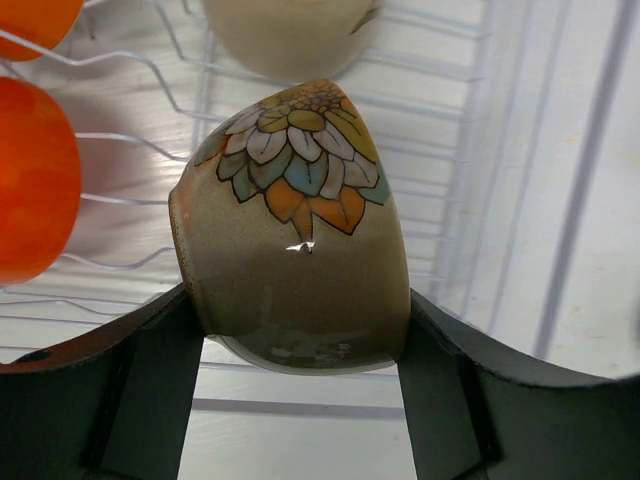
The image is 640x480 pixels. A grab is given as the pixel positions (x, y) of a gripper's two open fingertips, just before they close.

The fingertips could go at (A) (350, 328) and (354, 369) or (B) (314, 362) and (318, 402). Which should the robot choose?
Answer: B

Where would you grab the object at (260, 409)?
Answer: [[317, 340], [324, 425]]

